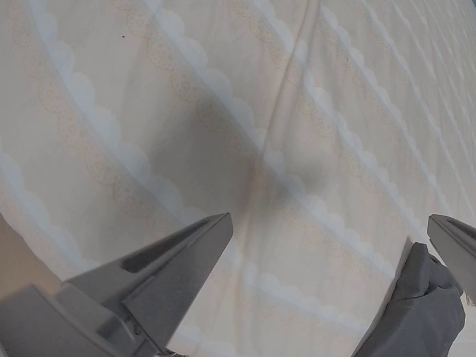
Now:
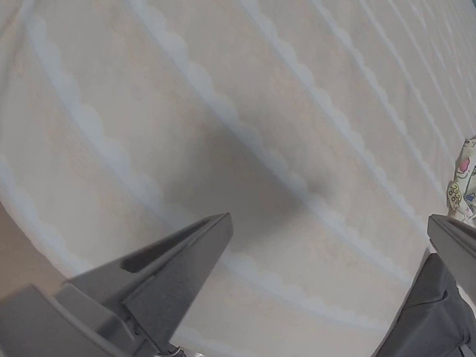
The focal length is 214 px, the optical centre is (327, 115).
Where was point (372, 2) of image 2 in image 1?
[444, 131]
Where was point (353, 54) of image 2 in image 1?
[436, 190]
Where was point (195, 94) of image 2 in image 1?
[377, 270]
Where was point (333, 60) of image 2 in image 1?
[428, 203]
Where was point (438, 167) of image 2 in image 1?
hidden
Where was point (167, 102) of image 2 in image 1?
[366, 282]
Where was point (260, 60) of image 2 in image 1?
[400, 231]
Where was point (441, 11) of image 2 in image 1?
out of view
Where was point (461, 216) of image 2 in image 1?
out of view
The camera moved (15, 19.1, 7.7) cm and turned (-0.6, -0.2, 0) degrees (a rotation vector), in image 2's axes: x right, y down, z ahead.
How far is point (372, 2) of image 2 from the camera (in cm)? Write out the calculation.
Match in image 1: (444, 131)
Lens distortion: too large to triangulate
Estimated depth ≈ 28.5 cm
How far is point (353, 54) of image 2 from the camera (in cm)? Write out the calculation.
Match in image 1: (436, 190)
Lens distortion: too large to triangulate
Estimated depth ≈ 24.1 cm
